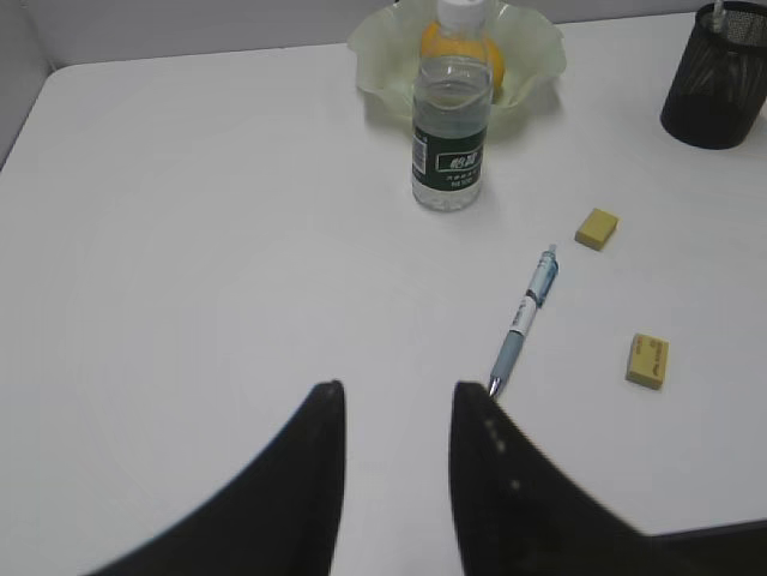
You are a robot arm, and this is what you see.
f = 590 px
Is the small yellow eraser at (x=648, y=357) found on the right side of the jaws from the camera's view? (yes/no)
yes
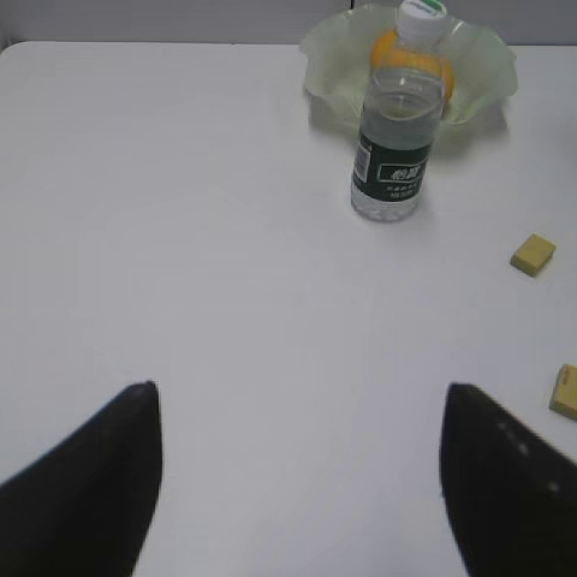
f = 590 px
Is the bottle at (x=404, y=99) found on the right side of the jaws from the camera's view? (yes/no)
yes
